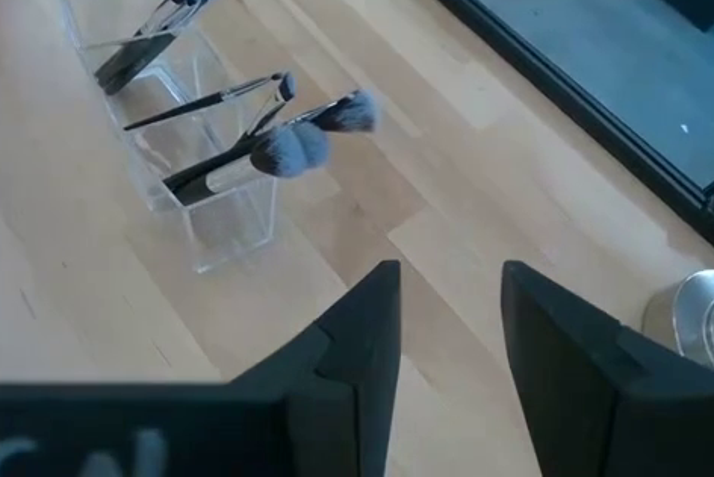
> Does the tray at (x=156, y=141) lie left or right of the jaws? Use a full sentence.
For alignment with the tray at (x=156, y=141), the direction of travel is left.
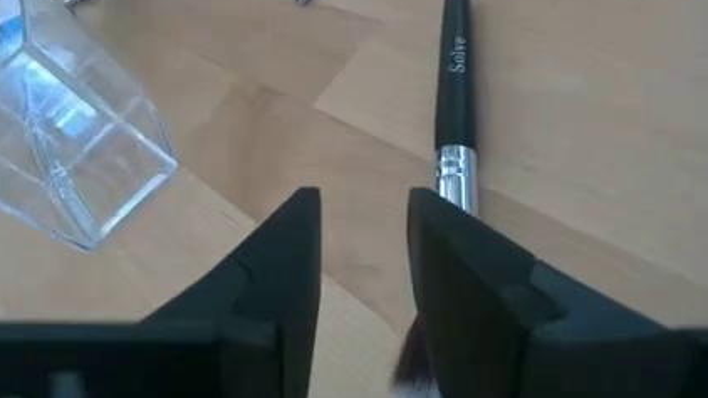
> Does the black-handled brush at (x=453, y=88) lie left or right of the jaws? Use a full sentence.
For alignment with the black-handled brush at (x=453, y=88), the direction of travel is right.
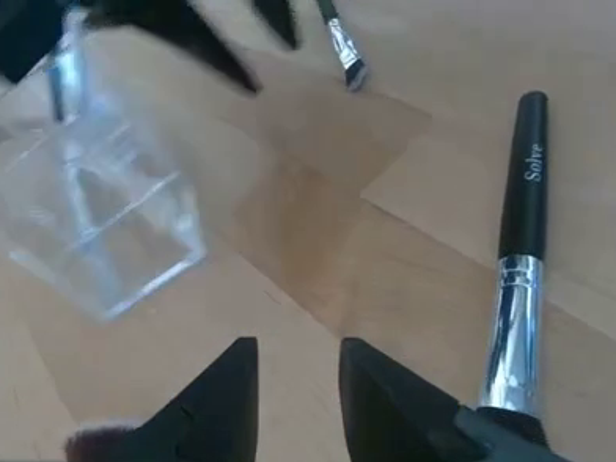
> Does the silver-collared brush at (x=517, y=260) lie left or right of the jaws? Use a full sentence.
For alignment with the silver-collared brush at (x=517, y=260), the direction of travel is right.
